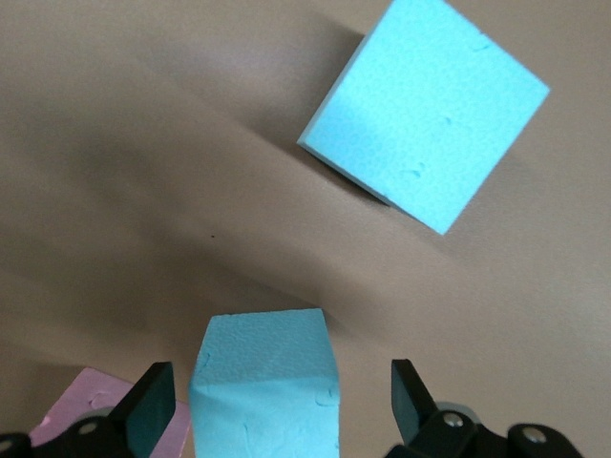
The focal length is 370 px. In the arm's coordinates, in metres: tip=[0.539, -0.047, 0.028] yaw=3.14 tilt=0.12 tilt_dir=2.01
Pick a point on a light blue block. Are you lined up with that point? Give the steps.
Light blue block: at (267, 381)
Spot straight below the gripper: (283, 364)
Error right in the picture ≈ -0.006 m
Error up in the picture ≈ 0.009 m (as if seen from straight overhead; perspective puts the point's pixel below the landing spot)
Picture right, in the arm's axes = (cos(yaw), sin(yaw)) = (cos(3.14), sin(3.14)) = (-1.000, 0.002)
Picture up, in the arm's axes = (-sin(yaw), cos(yaw)) = (-0.002, -1.000)
Move = error right × picture right + error up × picture up = -0.006 × (-1.000, 0.002) + 0.009 × (-0.002, -1.000) = (0.006, -0.009) m
Goal = tip + move = (0.539, -0.047) + (0.006, -0.009) = (0.545, -0.056) m
Distance to move = √(0.006² + (-0.009)²) = 0.011 m
Lined up (within 0.02 m)? 0.011 < 0.02, so yes
